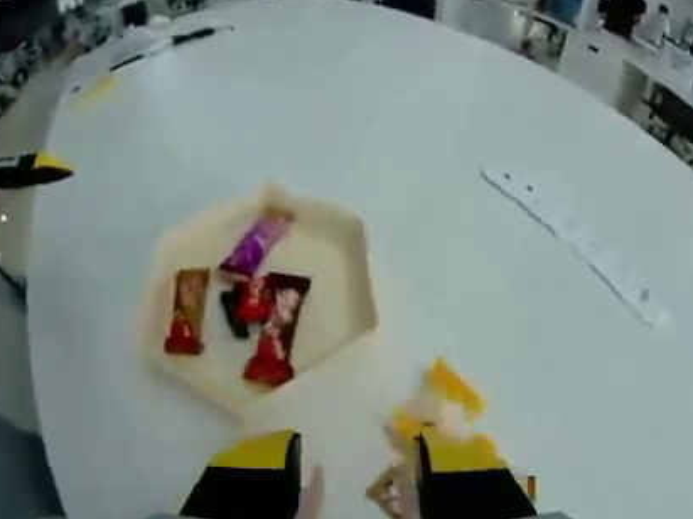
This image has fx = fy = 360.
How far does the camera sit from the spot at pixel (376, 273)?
329 mm

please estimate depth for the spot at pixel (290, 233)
349 mm

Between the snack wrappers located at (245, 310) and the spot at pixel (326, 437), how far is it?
116 mm

